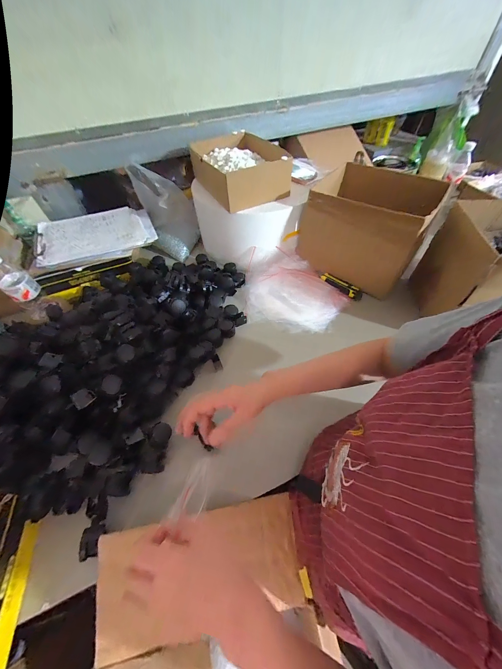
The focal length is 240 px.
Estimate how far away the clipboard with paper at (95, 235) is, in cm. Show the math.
Endpoints: (34, 251), (154, 228)
True span ~ 39.9 cm
Span in the image = sqrt((154 - 34)**2 + (251 - 228)**2) = 122 px
Depth = focal length * true span / span in the image = 240 * 39.9 / 122 = 78.5 cm
